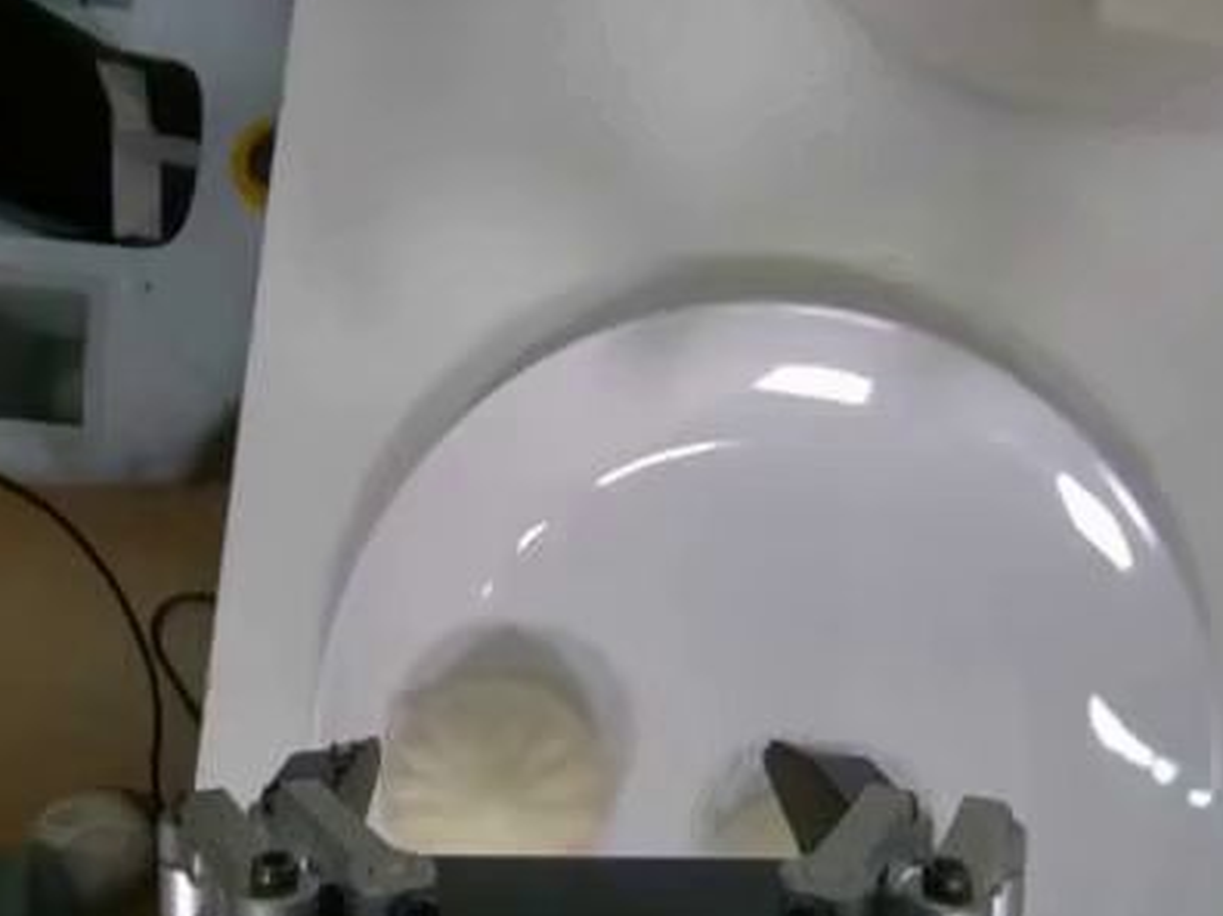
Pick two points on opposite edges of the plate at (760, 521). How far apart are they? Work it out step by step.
Real size ≈ 30.4 cm
Opposite edges: (438, 442), (1215, 819)
Apparent size = √((1215 - 438)² + (819 - 442)²) = 864 px
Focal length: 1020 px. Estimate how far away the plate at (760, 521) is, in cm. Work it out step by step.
Depth = focal length · real size / apparent size = 1020 · 30.4 / 864 = 35.9 cm
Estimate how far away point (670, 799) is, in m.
0.377
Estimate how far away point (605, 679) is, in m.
0.377
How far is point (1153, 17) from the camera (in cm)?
25.1
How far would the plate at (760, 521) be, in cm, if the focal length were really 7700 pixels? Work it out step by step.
Depth = focal length · real size / apparent size = 7700 · 30.4 / 864 = 270.9 cm
